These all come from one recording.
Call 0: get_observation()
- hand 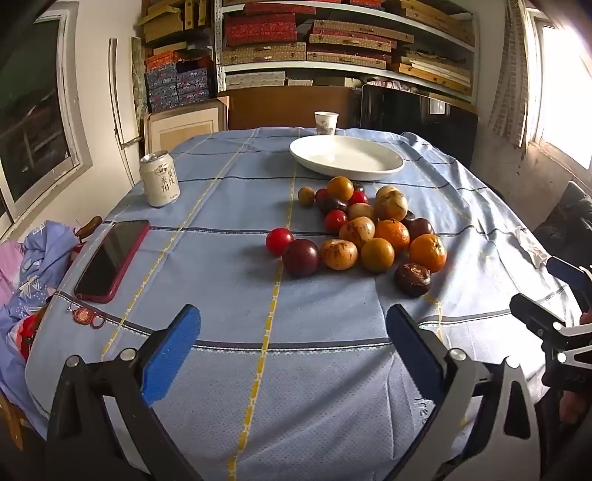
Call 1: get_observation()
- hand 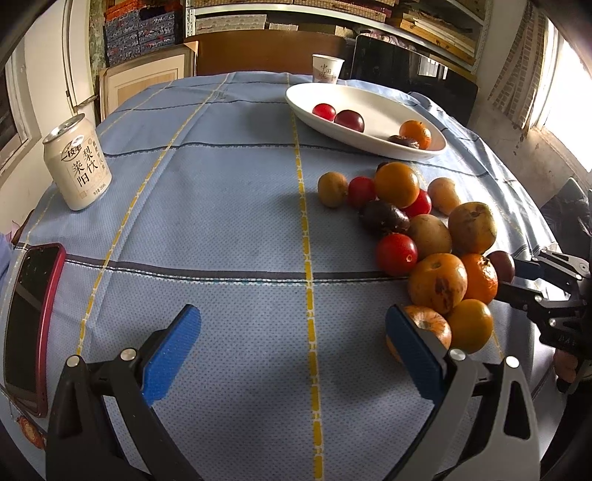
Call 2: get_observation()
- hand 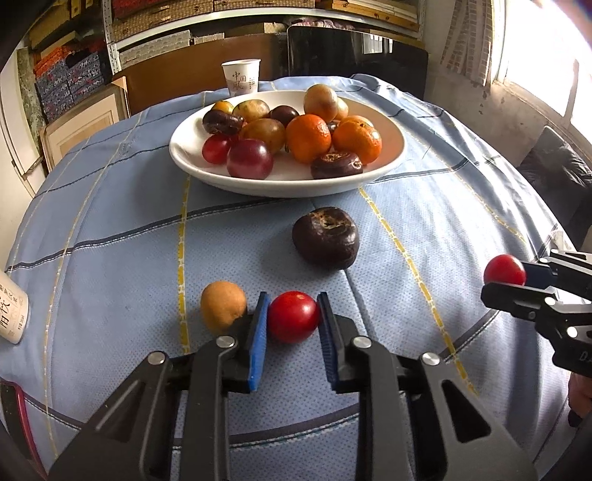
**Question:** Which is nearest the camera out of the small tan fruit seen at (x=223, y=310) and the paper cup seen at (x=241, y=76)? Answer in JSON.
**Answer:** {"estimate": "small tan fruit"}

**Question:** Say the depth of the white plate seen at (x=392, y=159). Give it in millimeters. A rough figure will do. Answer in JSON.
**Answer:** {"estimate_mm": 184}

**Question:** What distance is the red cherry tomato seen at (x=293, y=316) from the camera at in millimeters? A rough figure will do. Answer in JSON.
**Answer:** {"estimate_mm": 105}

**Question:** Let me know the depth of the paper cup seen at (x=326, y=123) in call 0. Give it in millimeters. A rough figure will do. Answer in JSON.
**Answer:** {"estimate_mm": 613}

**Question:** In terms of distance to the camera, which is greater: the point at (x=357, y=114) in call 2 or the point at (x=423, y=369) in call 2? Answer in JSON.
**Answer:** {"estimate": "point at (x=357, y=114) in call 2"}

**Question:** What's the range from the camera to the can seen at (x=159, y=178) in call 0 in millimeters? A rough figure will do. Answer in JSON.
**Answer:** {"estimate_mm": 327}

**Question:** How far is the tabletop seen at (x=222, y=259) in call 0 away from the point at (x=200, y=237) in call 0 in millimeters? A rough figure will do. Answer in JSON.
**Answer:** {"estimate_mm": 60}

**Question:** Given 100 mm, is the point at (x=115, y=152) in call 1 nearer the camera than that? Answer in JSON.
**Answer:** {"estimate": false}

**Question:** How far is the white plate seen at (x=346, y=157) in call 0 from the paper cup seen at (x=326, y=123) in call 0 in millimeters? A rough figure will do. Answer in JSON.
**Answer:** {"estimate_mm": 179}

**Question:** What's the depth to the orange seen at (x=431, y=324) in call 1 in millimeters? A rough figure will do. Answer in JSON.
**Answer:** {"estimate_mm": 104}

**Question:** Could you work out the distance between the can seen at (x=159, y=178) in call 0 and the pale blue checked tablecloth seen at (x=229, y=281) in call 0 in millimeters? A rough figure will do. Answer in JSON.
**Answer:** {"estimate_mm": 237}

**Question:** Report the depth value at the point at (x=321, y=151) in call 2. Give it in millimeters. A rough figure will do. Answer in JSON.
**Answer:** {"estimate_mm": 185}

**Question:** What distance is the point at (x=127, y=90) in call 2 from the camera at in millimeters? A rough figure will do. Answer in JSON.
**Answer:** {"estimate_mm": 731}

